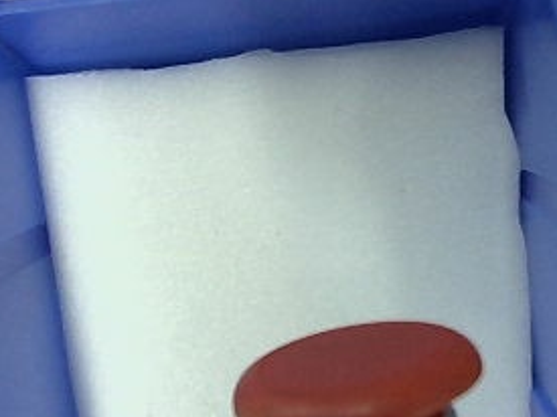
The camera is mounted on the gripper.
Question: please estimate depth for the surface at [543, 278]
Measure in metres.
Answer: 0.312 metres.

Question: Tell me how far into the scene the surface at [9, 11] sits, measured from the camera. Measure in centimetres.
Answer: The camera is 30.5 centimetres from the surface at [9, 11].

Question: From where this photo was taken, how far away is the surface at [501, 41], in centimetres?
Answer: Somewhere near 32.7 centimetres.

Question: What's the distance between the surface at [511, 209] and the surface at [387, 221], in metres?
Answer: Somewhere around 0.045 metres.

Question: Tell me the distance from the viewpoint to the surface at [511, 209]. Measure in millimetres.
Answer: Maybe 335 millimetres.

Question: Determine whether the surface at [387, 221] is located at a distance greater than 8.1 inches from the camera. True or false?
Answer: True

